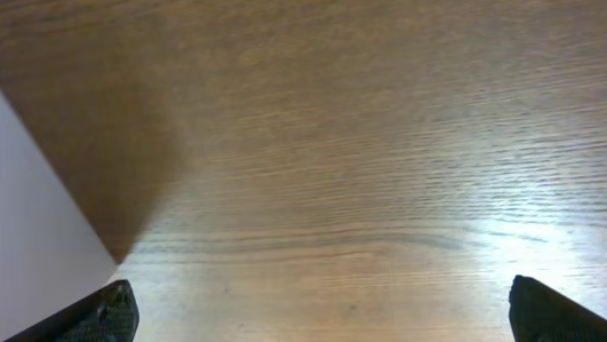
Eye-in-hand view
- Give me the depth of the spot at pixel <297, 101>.
- It's 19.9 cm away.
- Is the spot at pixel <490, 74> more than 8.4 cm from where the picture was taken?
- Yes.
- Farther one, the spot at pixel <176, 90> or the spot at pixel <132, 331>?
- My answer is the spot at pixel <176, 90>.
- Please tell me the depth of the spot at pixel <263, 252> as seen from the camera.
- The camera is 25.4 cm from the spot at pixel <263, 252>.
- need distance the spot at pixel <213, 193> to the spot at pixel <176, 90>
- I'd say 6.8 cm.
- Please report the distance between the lens and the spot at pixel <332, 223>.
- 23.4 cm or so.
- Estimate the distance between the camera and the spot at pixel <213, 193>.
- The depth is 23.8 cm.
